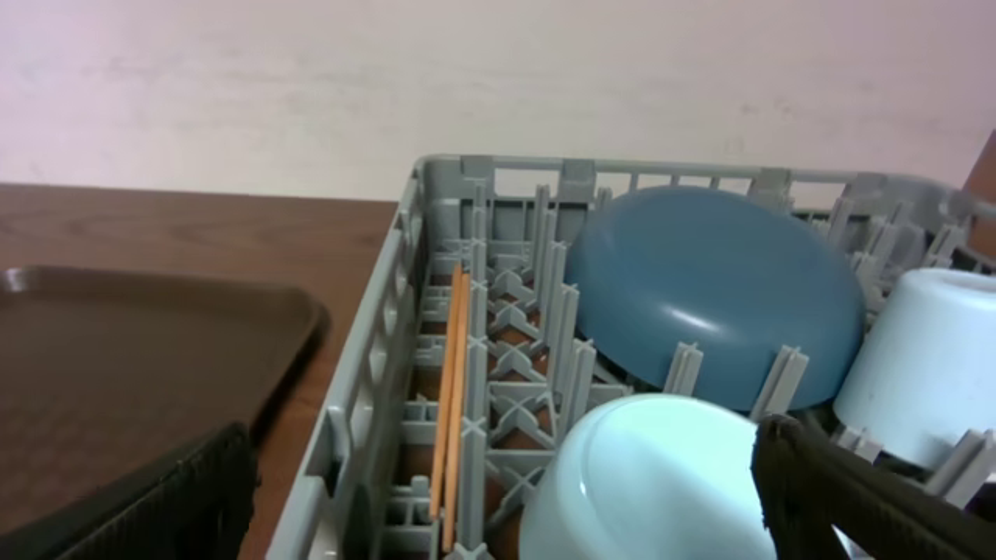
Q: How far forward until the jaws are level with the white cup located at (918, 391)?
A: 124 mm
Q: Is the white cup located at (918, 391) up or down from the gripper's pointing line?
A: down
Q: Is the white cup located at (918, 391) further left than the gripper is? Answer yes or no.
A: no
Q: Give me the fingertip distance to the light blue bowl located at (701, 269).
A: 239 mm
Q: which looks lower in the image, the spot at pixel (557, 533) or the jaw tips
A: the spot at pixel (557, 533)
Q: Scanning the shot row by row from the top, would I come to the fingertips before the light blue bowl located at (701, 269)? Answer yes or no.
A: no
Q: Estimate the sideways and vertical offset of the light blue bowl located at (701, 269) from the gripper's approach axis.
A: right 121 mm, then down 48 mm
